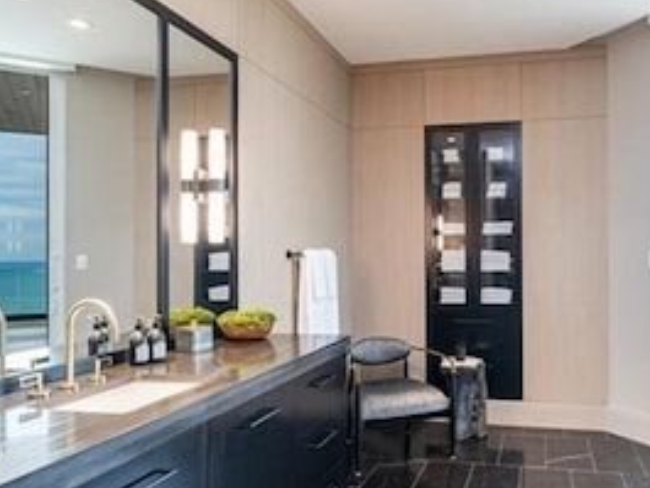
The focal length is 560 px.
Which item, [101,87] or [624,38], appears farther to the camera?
[624,38]

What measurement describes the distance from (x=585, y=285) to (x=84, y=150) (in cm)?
329

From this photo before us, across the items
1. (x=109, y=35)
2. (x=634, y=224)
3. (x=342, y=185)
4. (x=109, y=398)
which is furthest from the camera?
(x=342, y=185)

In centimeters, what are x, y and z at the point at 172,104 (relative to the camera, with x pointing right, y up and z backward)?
(-59, 59, -259)

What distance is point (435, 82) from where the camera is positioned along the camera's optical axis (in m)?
4.39

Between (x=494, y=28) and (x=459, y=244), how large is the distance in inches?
63.0

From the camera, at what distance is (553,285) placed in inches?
157

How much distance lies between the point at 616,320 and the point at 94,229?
331cm

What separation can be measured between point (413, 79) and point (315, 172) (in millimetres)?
1249

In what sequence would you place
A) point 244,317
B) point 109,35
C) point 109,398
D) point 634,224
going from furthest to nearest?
1. point 634,224
2. point 244,317
3. point 109,35
4. point 109,398

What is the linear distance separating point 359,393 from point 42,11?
249 cm

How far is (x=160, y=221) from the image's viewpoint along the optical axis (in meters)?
2.53

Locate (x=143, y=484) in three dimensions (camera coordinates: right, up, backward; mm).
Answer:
(-392, -562, -1429)

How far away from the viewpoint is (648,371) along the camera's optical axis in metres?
3.48

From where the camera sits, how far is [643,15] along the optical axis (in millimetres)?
3354

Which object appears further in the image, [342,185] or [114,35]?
[342,185]

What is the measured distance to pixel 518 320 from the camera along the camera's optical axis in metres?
4.11

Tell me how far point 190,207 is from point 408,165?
2246 millimetres

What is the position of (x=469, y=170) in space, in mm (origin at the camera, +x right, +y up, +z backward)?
(1181, 578, -4282)

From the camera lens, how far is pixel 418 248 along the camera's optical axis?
4.43 m

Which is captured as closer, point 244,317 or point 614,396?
point 244,317

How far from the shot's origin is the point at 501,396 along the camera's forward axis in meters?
4.14

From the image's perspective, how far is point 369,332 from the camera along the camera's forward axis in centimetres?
457
